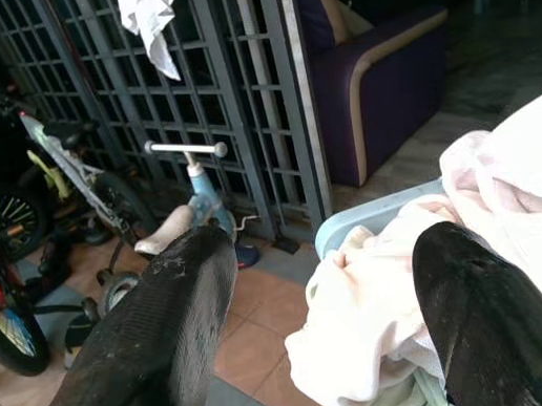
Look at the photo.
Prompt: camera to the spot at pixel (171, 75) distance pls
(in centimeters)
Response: 134.5 cm.

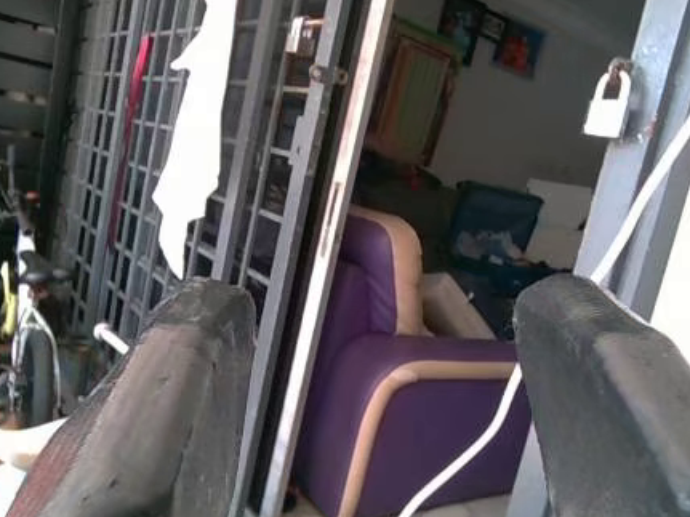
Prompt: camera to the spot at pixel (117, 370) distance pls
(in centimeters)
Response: 7.2 cm.

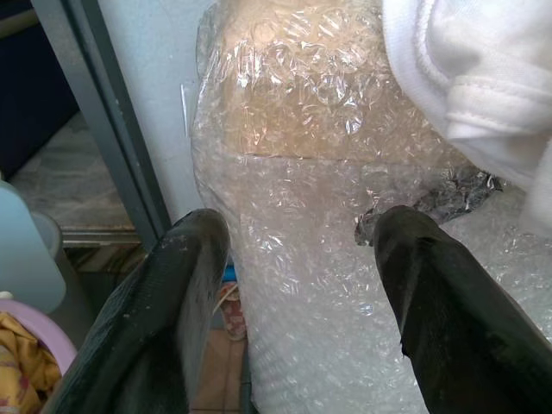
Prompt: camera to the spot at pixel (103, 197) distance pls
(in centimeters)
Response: 120.2 cm.

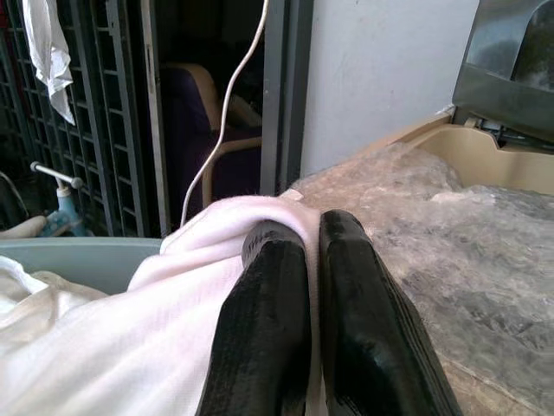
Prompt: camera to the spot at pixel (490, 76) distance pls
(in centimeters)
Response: 43.5 cm.

